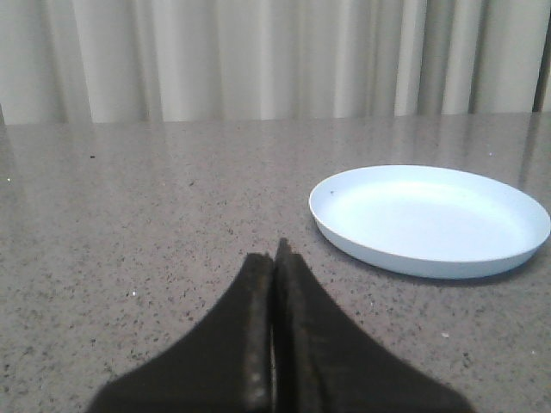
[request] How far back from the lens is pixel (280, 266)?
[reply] about 11.5 cm
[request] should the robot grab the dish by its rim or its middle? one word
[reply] rim
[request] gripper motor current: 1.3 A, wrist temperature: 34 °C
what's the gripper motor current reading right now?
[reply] 1.3 A
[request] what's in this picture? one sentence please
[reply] a shallow white dish sits on a speckled brown countertop with a pale, curtain-like backdrop behind it, and a dark blurry gripper shape pokes in at the bottom.
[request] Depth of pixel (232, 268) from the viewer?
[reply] about 30.1 cm
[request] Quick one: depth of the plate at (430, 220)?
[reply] about 36.6 cm
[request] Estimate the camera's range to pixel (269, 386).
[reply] about 6.6 cm
